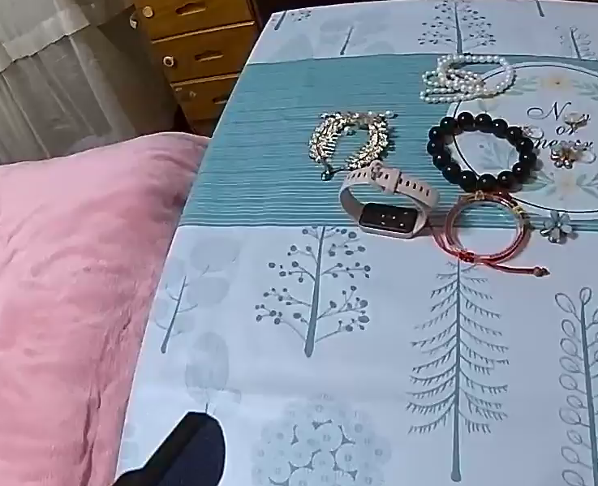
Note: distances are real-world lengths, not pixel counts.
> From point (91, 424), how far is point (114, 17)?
Around 114.4 centimetres, point to point.
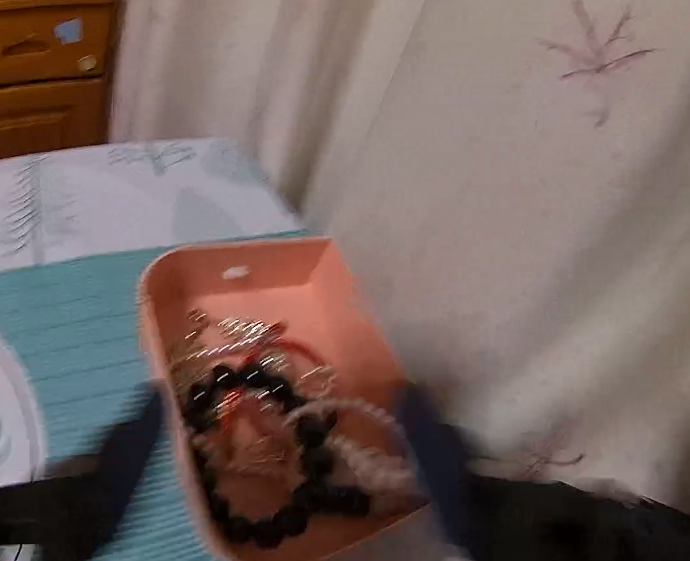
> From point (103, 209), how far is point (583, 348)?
Around 34.1 centimetres, point to point.
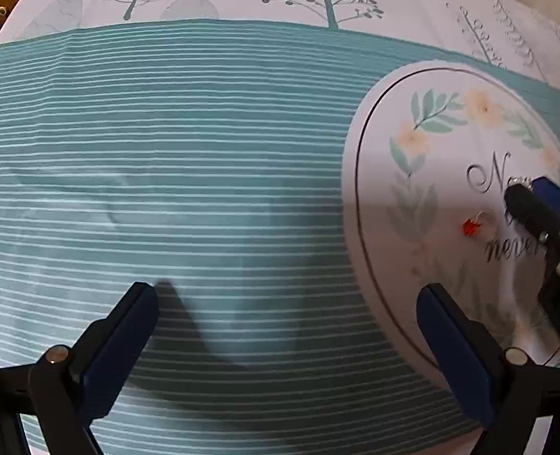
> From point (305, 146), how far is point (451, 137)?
Around 8.6 centimetres, point to point.
